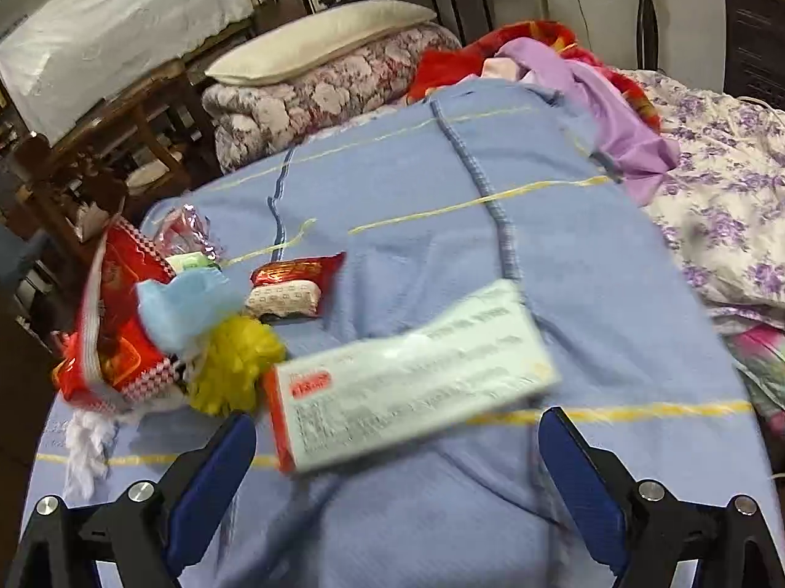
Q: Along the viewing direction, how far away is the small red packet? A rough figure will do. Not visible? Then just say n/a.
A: 8 inches.
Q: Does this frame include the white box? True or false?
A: True.
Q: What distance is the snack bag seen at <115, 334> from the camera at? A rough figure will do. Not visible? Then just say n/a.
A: 5 inches.
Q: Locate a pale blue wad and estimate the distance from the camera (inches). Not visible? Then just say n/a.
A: <182, 303>, 5 inches
